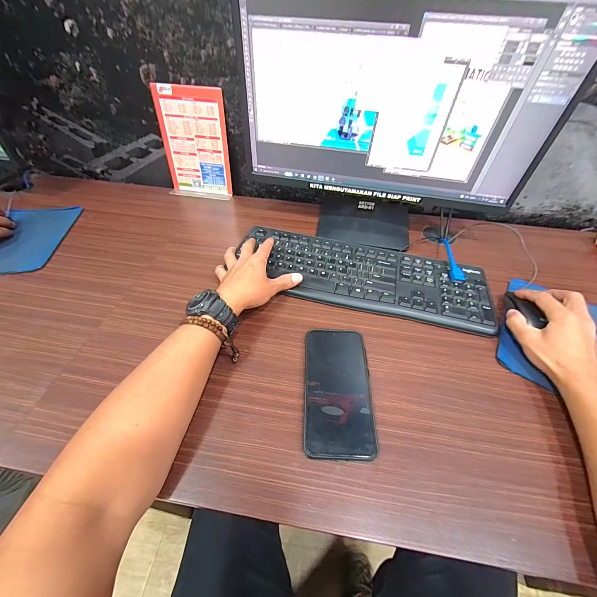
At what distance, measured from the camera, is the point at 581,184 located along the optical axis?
56.5 cm

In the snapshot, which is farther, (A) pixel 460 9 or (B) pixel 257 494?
(A) pixel 460 9

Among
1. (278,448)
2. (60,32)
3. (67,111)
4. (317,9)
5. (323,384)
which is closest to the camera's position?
(278,448)

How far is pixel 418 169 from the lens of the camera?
1.574 ft

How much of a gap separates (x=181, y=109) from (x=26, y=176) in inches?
18.89

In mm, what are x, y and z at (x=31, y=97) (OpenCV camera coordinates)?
(-613, -460, 616)

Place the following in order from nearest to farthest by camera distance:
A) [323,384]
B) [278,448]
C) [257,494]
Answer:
[257,494] < [278,448] < [323,384]

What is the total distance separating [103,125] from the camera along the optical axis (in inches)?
24.90

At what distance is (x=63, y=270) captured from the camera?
455 mm

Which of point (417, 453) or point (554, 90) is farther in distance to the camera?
point (554, 90)

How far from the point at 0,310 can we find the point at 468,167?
2.564 feet

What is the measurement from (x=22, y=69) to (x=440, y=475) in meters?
1.043

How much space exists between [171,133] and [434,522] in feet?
2.604

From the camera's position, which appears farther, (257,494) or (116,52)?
(116,52)

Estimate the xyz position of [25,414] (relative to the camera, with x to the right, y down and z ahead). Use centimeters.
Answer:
(-31.2, 13.3, 30.7)

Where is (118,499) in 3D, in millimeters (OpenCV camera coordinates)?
(-145, 162, 216)

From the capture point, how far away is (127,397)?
0.250 metres

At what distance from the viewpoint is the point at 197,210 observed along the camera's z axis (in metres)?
0.651

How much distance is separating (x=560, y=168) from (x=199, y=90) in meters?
0.754

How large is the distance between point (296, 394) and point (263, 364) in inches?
2.36

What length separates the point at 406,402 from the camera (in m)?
0.331

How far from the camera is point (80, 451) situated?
0.721ft

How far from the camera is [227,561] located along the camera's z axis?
419mm
